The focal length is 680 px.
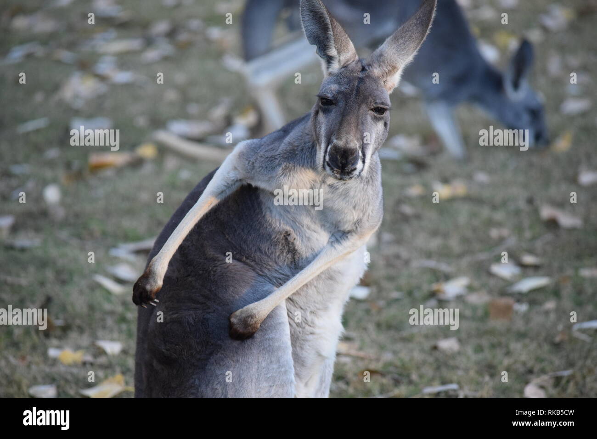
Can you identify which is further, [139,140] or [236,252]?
[139,140]

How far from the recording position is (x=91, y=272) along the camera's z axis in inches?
141

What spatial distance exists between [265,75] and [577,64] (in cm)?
292

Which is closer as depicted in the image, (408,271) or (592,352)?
(592,352)

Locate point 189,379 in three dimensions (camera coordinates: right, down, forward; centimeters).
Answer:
(-33, 49, 206)

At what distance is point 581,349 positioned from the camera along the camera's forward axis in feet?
9.86

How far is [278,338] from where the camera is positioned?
6.98 feet

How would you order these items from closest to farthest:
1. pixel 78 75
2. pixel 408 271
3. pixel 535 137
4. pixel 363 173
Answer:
1. pixel 363 173
2. pixel 408 271
3. pixel 535 137
4. pixel 78 75

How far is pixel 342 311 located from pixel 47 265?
190 cm

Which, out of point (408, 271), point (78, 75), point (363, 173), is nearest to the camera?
point (363, 173)

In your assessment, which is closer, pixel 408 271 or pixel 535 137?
pixel 408 271

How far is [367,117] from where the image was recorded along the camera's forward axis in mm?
2025

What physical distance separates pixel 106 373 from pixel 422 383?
1.33m

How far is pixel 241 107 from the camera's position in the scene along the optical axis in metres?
5.62

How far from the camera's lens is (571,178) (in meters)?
4.61

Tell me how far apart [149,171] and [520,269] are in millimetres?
2541

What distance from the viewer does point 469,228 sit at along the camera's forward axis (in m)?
4.12

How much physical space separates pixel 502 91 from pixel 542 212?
1.42m

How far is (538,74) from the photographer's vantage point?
601cm

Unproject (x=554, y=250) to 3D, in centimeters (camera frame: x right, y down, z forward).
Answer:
(144, 17, 384)

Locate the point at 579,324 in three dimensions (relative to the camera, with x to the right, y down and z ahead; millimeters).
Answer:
(1311, 492, 3186)

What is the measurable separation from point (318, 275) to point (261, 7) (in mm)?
3363

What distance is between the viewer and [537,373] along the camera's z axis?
2.92 meters
